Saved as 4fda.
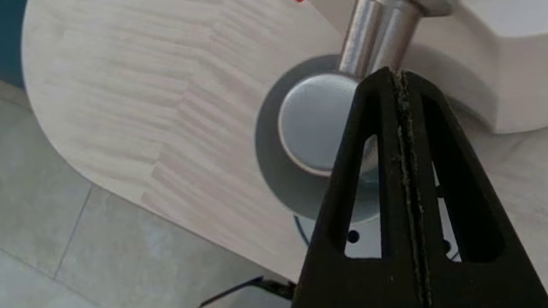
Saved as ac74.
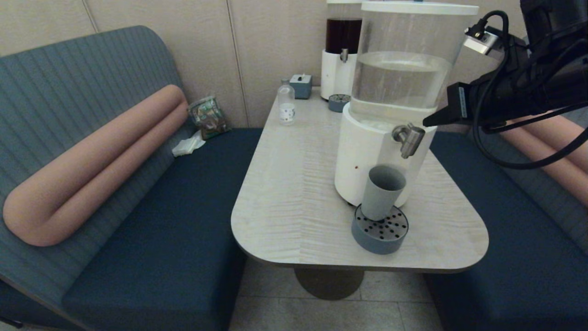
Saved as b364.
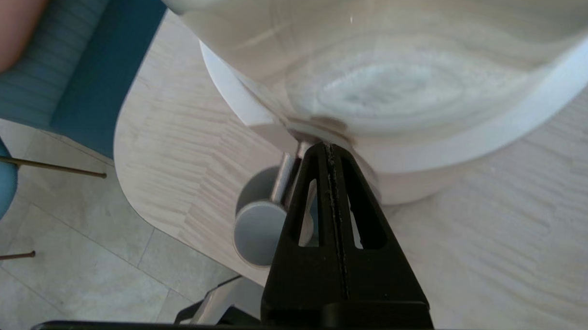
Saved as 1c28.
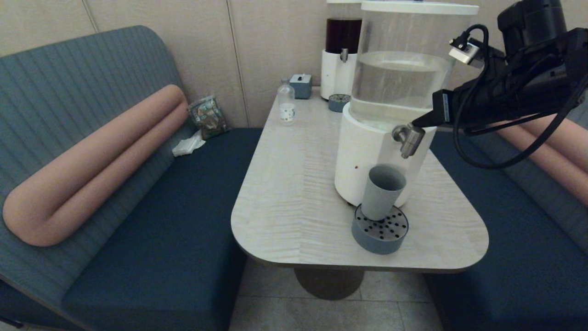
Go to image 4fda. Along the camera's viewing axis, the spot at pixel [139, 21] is 47 centimeters out.
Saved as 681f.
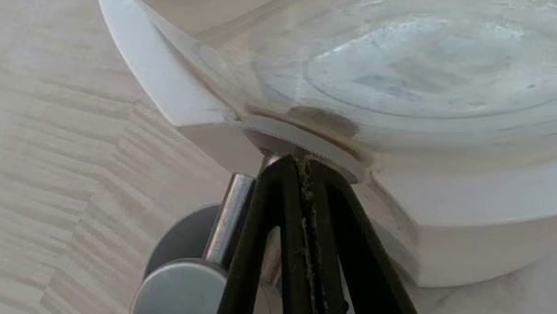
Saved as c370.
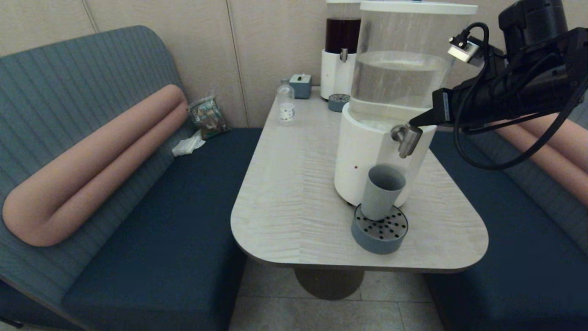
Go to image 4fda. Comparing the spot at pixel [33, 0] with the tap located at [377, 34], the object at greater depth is the spot at pixel [33, 0].
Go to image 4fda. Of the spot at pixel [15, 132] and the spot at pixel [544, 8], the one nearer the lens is the spot at pixel [544, 8].
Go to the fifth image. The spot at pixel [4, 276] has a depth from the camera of 42 centimeters.
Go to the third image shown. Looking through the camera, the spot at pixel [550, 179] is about 31 centimeters away.
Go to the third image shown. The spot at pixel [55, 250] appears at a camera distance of 147 centimeters.
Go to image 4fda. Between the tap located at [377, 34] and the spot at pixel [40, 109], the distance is 42 centimeters.
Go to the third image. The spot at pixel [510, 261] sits 31 centimeters from the camera.
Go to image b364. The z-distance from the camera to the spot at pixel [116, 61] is 92 centimeters.
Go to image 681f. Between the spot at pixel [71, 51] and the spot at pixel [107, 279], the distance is 18 centimeters.
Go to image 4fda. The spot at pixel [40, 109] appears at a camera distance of 50 centimeters.
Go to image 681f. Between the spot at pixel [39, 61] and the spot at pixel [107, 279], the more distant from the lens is the spot at pixel [39, 61].
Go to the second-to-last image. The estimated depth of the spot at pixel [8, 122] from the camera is 46 centimeters.
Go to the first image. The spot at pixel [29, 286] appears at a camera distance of 145 centimeters.
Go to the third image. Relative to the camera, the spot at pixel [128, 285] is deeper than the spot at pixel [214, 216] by 90 centimeters.
